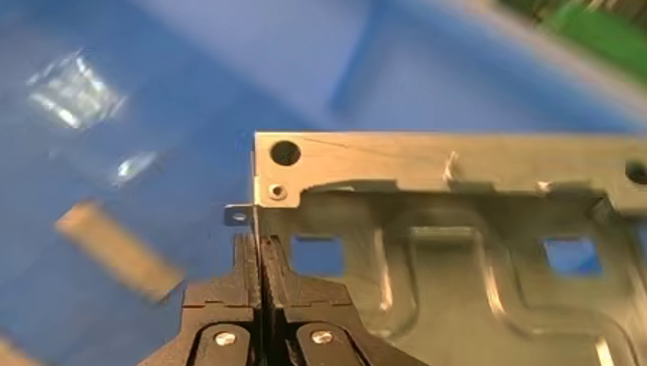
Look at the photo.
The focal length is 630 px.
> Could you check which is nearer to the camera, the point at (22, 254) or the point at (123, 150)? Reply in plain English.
The point at (22, 254) is closer.
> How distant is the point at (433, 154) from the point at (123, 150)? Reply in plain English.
Just about 187 mm.
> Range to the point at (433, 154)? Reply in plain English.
The camera is 189 mm from the point at (433, 154).
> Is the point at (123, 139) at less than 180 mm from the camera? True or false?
False
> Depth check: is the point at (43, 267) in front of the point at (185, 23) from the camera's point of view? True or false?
True
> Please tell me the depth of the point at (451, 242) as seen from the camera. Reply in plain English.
Its depth is about 192 mm.
